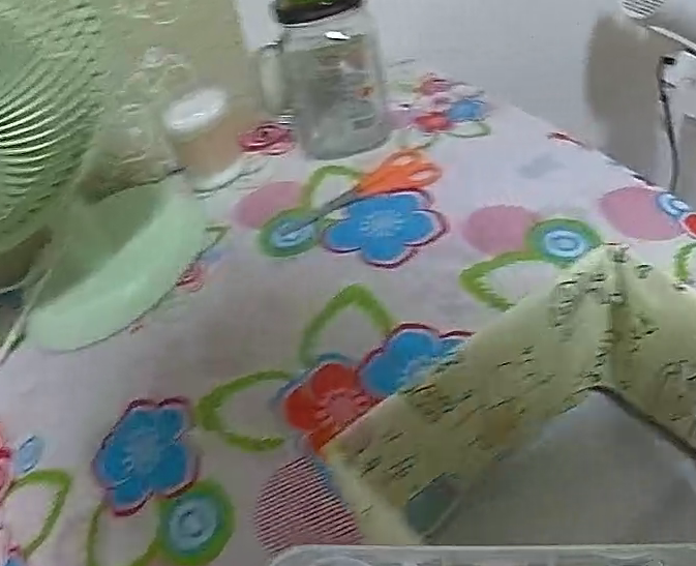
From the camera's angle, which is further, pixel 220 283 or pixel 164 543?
pixel 220 283

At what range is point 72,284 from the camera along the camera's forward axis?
0.475 meters

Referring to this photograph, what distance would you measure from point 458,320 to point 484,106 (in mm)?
265

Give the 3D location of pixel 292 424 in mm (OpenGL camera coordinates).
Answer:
(-32, -78, -350)

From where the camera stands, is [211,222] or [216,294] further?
[211,222]

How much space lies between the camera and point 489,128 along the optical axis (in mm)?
526

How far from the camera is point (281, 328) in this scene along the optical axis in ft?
1.336

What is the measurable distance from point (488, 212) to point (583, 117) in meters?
0.529

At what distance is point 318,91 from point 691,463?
0.383 m

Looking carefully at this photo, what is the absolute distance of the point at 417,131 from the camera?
544 millimetres

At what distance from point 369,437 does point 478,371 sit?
49 millimetres

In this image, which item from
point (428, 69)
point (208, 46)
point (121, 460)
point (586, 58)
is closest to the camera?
point (121, 460)

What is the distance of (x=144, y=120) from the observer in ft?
1.867

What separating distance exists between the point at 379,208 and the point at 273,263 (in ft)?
0.283

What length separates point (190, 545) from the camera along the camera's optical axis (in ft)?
1.024

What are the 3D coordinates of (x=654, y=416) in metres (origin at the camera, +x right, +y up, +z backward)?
(0.145, -0.060, -0.272)

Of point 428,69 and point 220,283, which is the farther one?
point 428,69

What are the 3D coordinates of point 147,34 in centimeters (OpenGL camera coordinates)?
(-18.7, 23.0, -52.6)

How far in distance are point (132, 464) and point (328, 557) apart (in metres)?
0.290

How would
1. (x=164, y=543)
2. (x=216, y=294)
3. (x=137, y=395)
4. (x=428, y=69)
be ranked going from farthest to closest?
(x=428, y=69)
(x=216, y=294)
(x=137, y=395)
(x=164, y=543)

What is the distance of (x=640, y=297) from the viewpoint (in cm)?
24.6

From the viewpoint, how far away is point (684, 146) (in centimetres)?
105.8

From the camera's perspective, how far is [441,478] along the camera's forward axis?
25.1 centimetres
